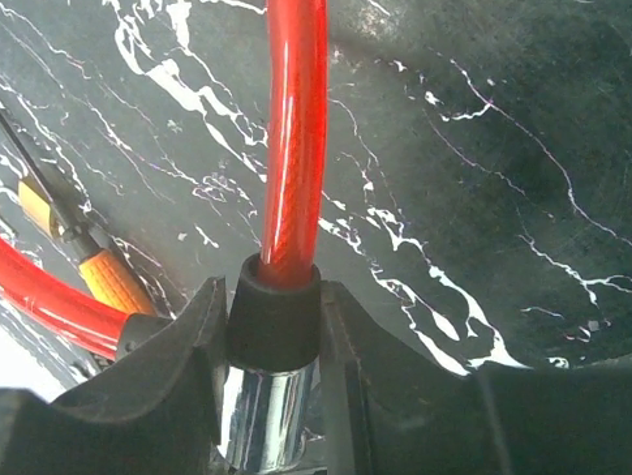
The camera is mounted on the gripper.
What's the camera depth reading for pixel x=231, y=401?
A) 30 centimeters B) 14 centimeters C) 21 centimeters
B
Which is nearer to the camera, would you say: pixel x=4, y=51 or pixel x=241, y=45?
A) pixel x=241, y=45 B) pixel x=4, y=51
A
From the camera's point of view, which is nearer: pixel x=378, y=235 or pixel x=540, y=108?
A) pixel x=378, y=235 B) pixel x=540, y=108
B
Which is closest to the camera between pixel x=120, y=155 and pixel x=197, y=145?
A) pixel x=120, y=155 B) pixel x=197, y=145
B
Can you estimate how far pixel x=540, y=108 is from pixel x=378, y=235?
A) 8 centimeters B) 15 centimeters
A
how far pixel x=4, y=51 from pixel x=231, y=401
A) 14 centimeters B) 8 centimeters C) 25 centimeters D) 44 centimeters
C
